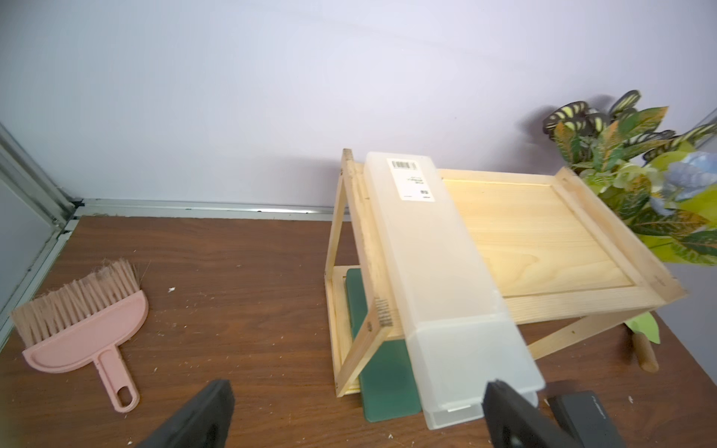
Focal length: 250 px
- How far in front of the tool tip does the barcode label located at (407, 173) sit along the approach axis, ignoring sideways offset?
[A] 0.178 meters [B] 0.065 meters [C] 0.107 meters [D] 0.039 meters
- [A]
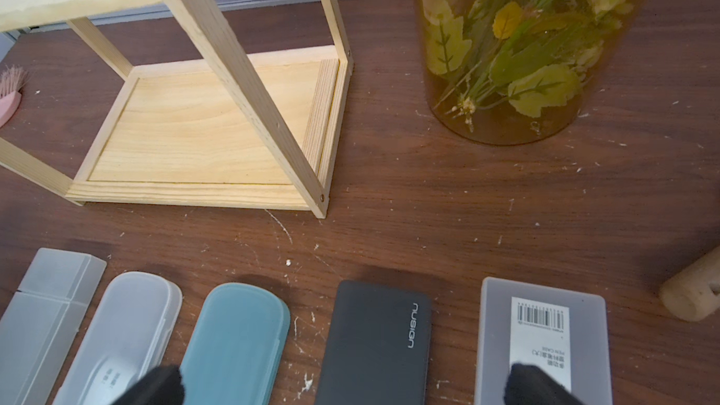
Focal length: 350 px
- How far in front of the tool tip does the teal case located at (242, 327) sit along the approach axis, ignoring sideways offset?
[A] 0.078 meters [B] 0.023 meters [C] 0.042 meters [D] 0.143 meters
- [D]
